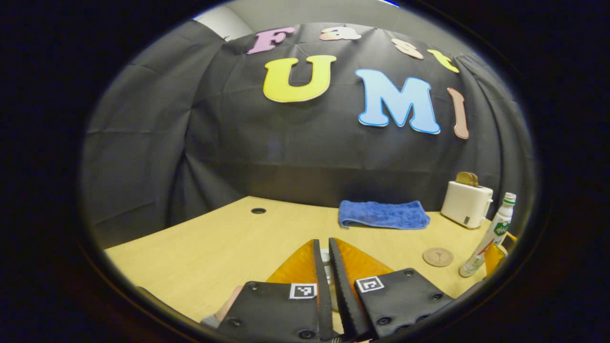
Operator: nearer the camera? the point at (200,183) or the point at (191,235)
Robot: The point at (191,235).
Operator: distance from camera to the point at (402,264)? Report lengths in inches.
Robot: 8.3 inches.
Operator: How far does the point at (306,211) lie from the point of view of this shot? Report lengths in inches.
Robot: 22.8 inches.
